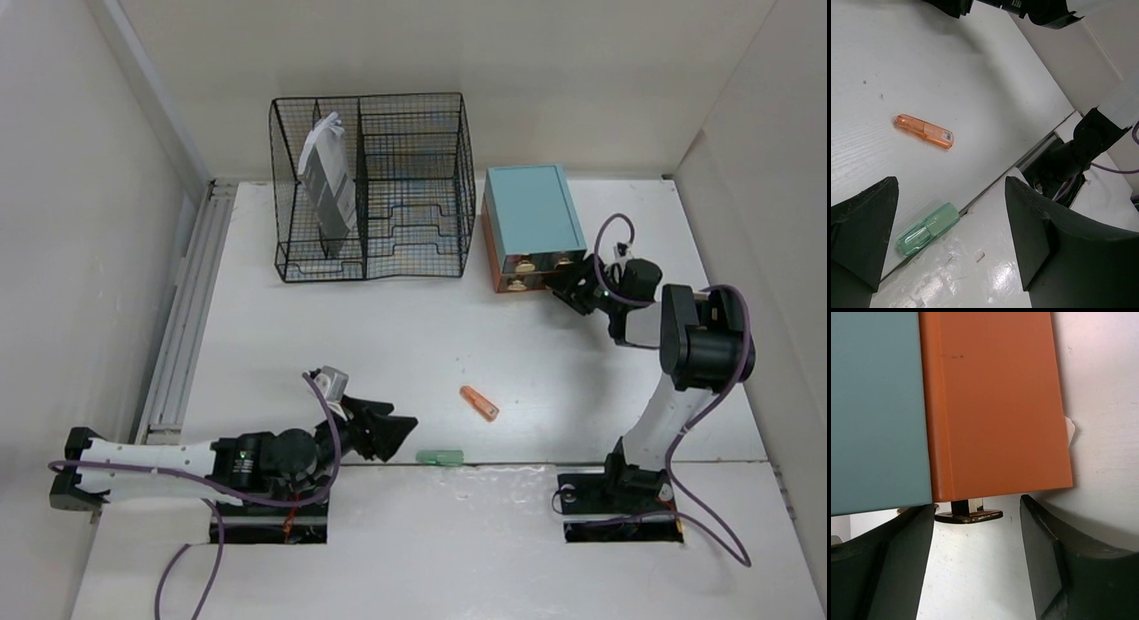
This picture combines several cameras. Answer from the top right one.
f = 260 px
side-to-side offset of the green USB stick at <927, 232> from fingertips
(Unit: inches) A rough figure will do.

Left: 1 inch

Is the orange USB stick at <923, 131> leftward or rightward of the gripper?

Left

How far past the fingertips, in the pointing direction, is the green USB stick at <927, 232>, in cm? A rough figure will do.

3 centimeters

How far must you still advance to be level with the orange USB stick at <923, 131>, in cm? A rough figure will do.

15 centimeters

